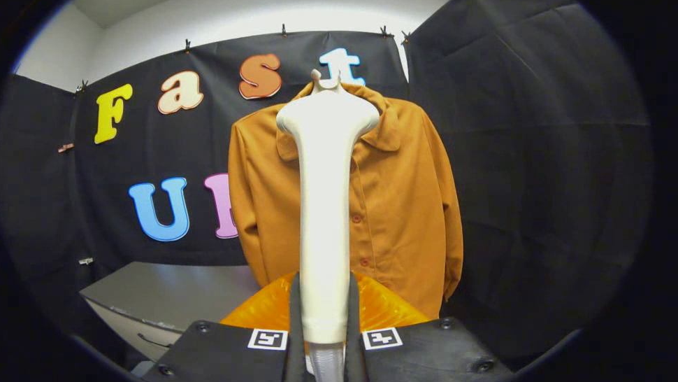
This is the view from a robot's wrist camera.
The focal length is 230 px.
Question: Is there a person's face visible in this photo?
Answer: No, no face is visible.

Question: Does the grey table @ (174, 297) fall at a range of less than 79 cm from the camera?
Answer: yes

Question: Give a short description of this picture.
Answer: A gripper holds a white T-shaped device in front of an orange-brown garment, with colorful letters on black cloth behind it.

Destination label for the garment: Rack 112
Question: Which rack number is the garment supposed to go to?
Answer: Rack 112

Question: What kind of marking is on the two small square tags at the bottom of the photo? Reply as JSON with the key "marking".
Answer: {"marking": "black-and-white blocky pattern"}

